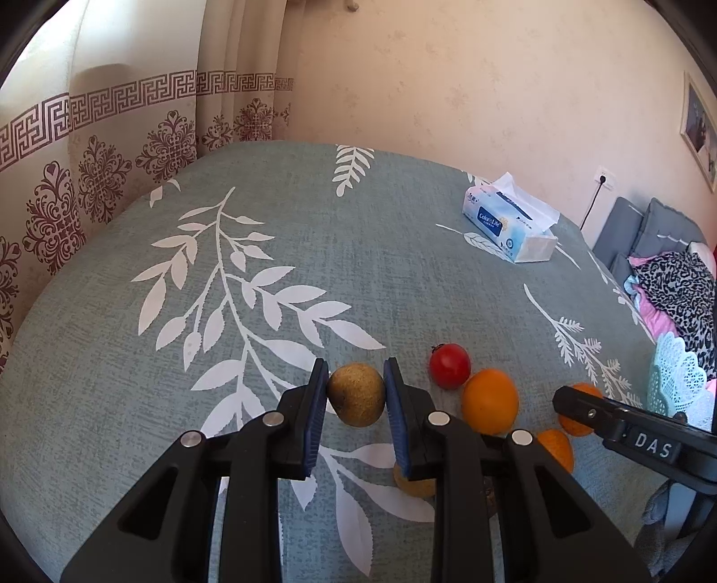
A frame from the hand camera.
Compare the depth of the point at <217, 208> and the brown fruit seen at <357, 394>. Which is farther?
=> point at <217, 208>
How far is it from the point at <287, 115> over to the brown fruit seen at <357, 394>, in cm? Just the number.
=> 102.7
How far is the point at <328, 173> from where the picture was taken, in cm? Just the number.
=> 37.6
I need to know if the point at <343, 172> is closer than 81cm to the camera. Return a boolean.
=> true
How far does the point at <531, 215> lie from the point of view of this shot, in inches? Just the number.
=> 11.8
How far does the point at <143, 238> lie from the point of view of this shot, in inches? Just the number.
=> 8.2
